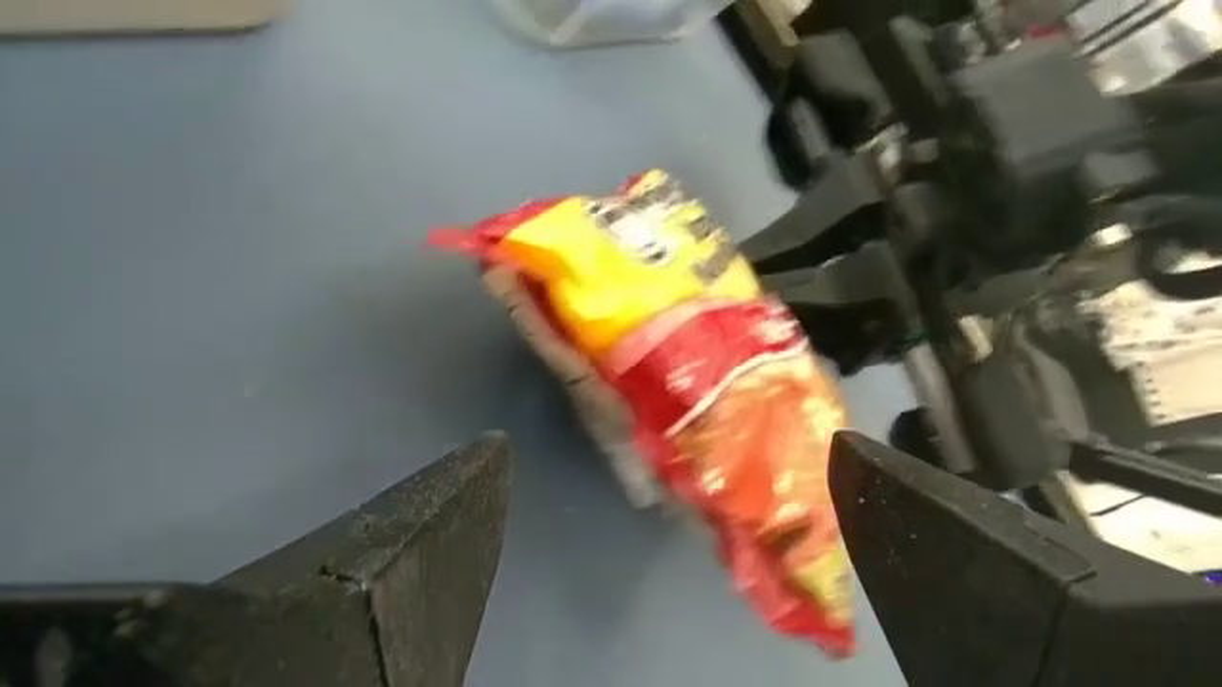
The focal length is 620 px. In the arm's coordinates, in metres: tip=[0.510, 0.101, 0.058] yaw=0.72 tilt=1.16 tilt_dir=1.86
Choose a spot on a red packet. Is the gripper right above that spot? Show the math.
Red packet: at (667, 373)
Going straight down, the gripper lands at: (493, 535)
Gap right in the image ~ 0.003 m
Gap up in the image ~ 0.021 m
Image right, in the arm's axes = (cos(yaw), sin(yaw)) = (cos(0.72), sin(0.72)) = (0.752, 0.659)
Image up, in the arm's axes = (-sin(yaw), cos(yaw)) = (-0.659, 0.752)
Move = gap right * image right + gap up * image up = 0.003 * (0.752, 0.659) + 0.021 * (-0.659, 0.752) = (-0.012, 0.018) m
Target = tip + move = (0.510, 0.101) + (-0.012, 0.018) = (0.498, 0.119) m
Distance to move = sqrt((-0.012)**2 + 0.018**2) = 0.022 m
Lined up (within 0.02 m)? 0.022 >= 0.02, so no
